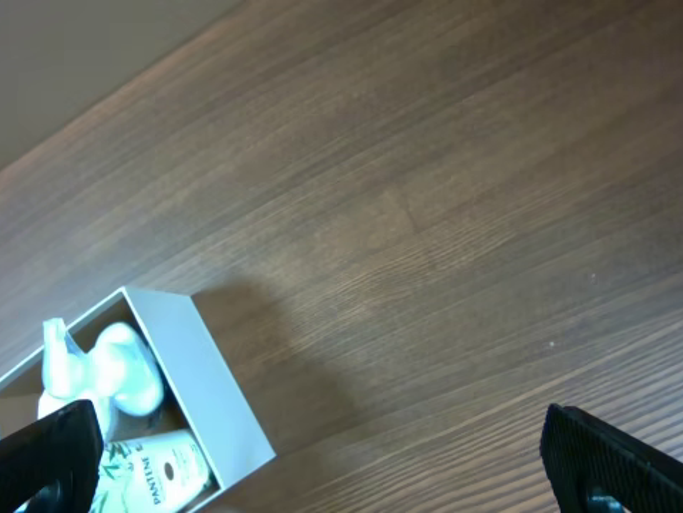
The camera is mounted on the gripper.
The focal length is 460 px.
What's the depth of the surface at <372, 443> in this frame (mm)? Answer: 416 mm.
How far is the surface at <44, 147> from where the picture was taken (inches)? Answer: 22.4 in.
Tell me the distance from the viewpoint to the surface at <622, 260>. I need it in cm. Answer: 39.3 cm.
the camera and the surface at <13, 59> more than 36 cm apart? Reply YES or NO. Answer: YES.
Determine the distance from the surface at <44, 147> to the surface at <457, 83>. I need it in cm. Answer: 50.2 cm.
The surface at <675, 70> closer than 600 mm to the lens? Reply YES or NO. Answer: YES.
